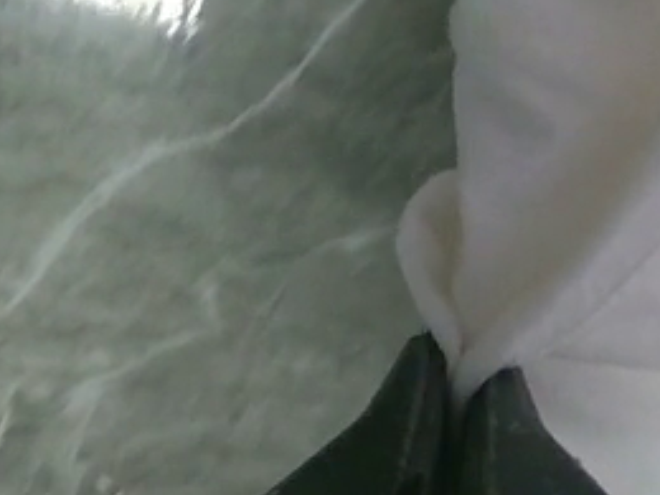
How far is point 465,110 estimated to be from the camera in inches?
6.36

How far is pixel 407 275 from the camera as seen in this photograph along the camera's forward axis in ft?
0.585

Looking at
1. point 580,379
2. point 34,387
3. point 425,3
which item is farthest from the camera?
point 34,387

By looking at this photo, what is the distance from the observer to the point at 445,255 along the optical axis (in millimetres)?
173

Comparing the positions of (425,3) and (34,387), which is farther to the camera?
(34,387)

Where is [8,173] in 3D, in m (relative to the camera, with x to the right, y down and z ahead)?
(-0.051, -0.012, 0.173)

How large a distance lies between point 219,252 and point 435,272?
0.127 feet

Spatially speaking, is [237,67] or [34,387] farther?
[34,387]

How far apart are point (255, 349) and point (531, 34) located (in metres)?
0.080

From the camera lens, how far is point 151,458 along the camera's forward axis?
0.208 m

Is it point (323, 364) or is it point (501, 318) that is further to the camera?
point (323, 364)

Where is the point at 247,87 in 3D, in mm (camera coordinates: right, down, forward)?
(-13, -26, 165)

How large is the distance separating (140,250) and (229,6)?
48 millimetres

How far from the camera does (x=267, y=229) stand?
7.04 inches

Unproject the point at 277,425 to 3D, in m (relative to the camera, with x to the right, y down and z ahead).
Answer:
(-0.010, 0.036, 0.204)

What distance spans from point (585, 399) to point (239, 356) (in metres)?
0.065

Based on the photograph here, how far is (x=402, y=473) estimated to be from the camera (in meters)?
0.094

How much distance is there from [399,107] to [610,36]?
3.7 centimetres

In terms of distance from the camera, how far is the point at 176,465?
0.209 meters

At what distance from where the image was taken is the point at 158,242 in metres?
0.181

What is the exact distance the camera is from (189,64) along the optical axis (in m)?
0.163

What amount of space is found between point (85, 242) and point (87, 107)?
0.084 ft

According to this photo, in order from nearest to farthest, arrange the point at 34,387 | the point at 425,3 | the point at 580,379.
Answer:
1. the point at 425,3
2. the point at 580,379
3. the point at 34,387
